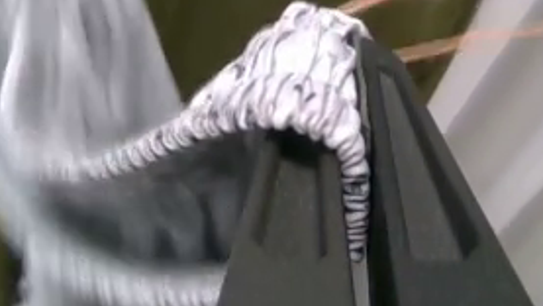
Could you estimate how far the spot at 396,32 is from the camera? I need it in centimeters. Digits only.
54.6
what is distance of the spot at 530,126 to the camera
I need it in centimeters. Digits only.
106.9
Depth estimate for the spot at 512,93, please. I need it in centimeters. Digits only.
105.2
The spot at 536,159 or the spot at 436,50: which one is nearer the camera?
spot at 436,50
